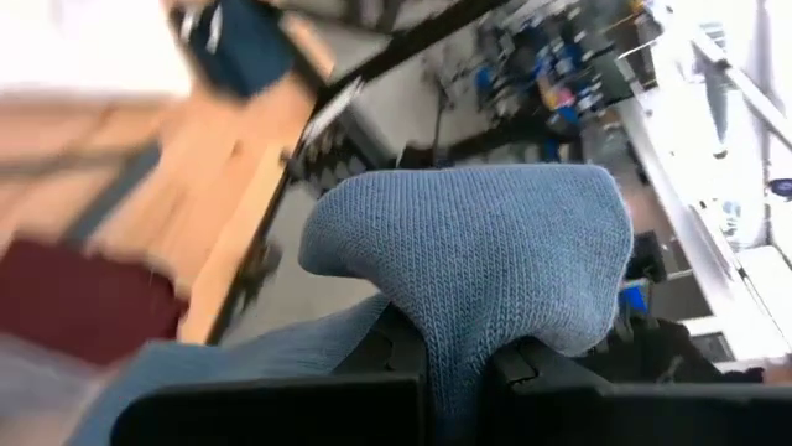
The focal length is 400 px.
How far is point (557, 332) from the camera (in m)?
0.079
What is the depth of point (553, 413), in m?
0.044
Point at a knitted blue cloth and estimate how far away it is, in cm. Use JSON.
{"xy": [488, 245], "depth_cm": 8.3}
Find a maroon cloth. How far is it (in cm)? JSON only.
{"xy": [87, 305], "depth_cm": 33.2}
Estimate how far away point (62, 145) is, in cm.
41.1
